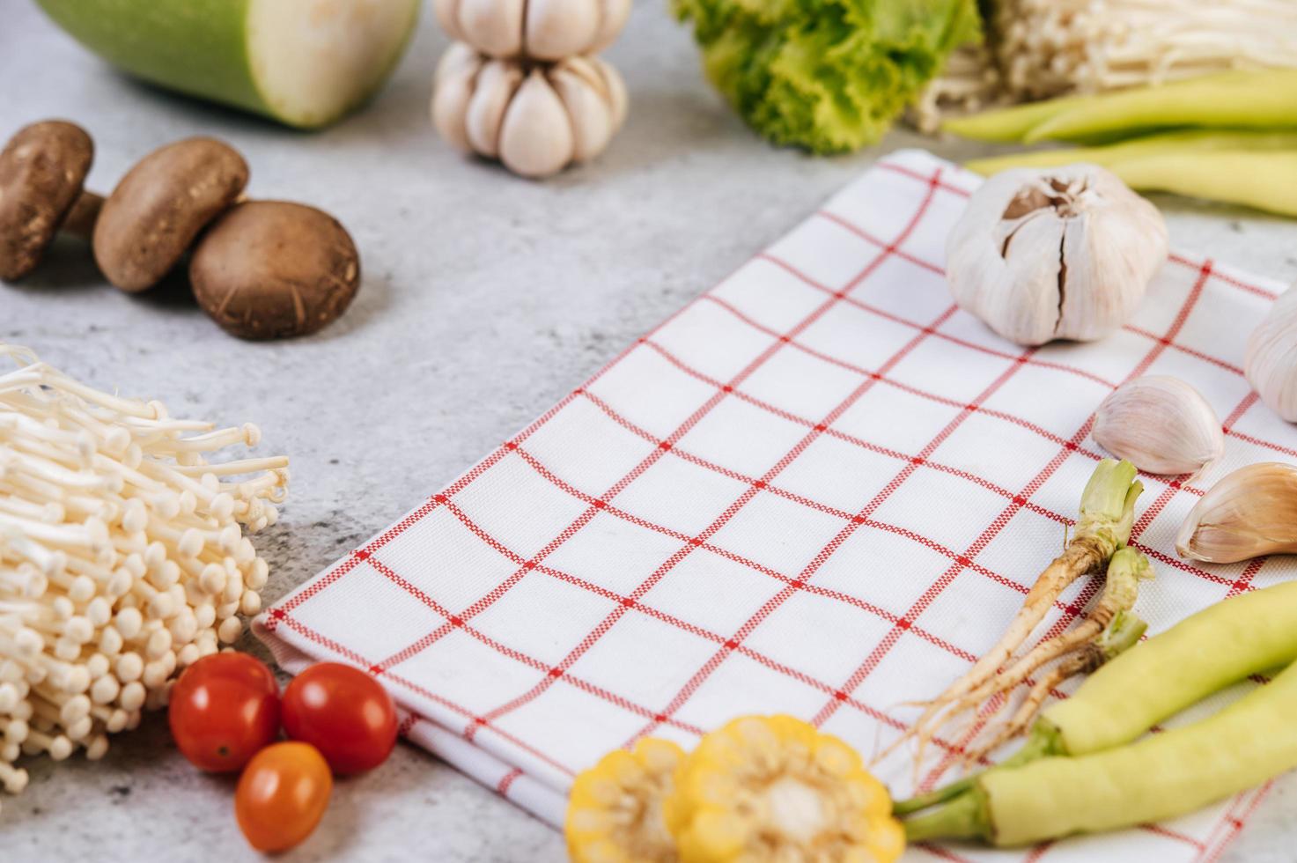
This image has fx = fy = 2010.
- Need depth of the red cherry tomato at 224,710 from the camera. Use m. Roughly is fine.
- Close to 0.42 m.
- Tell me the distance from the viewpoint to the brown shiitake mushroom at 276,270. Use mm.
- The camera is 562 mm from the brown shiitake mushroom at 276,270.
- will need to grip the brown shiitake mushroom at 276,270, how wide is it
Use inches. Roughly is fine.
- About 2 in, judging by the image.
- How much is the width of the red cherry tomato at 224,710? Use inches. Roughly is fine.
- Approximately 1 in.
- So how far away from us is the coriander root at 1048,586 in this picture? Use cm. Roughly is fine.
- 46 cm or so.
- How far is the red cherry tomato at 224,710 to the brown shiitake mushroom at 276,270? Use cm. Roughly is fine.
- ~17 cm
